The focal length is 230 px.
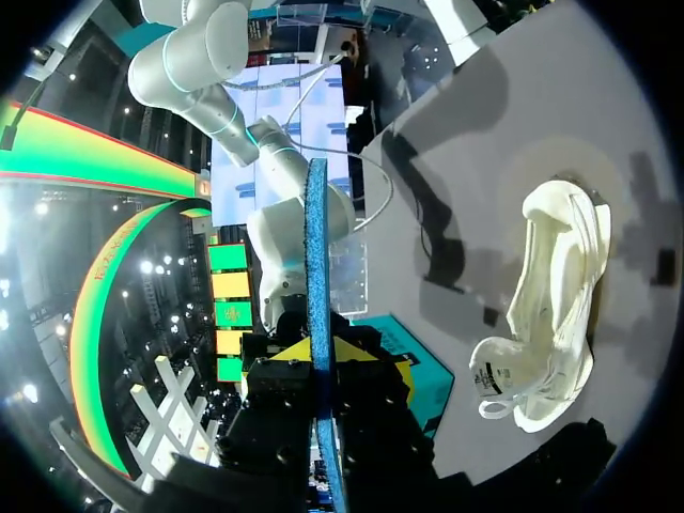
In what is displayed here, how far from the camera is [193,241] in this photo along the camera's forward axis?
6.788 metres

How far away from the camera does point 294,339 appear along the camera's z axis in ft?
0.617

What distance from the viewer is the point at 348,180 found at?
2298 mm

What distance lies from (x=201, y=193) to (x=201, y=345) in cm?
524.4

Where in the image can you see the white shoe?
[556,310]

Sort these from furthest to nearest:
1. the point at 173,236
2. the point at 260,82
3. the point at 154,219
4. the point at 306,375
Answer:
the point at 173,236, the point at 154,219, the point at 260,82, the point at 306,375

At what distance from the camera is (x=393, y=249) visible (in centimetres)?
68.6

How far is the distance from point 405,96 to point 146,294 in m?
6.736

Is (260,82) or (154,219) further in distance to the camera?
(154,219)

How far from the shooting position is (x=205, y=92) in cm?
29.3

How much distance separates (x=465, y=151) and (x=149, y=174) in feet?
21.172

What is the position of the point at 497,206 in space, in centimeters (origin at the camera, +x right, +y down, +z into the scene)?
(24.9, -7.2, 27.0)

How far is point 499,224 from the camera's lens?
271mm

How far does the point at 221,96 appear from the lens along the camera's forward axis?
0.349 metres

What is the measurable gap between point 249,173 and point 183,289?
6.099m

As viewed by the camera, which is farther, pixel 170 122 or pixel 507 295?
pixel 170 122

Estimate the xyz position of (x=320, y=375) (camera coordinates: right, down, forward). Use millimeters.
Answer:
(-6, 53, 89)

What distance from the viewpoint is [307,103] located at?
2.030 meters
